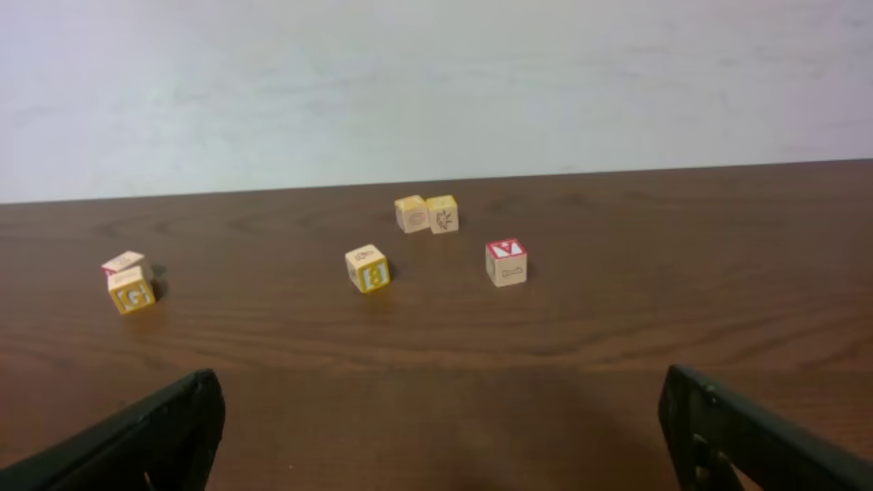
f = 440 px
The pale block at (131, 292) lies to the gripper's left.
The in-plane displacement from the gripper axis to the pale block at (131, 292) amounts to 29 centimetres to the left and 14 centimetres down.
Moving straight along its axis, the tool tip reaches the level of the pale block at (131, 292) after 28 centimetres.
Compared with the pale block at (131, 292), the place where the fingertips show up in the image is lower.
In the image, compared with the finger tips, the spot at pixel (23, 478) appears lower.
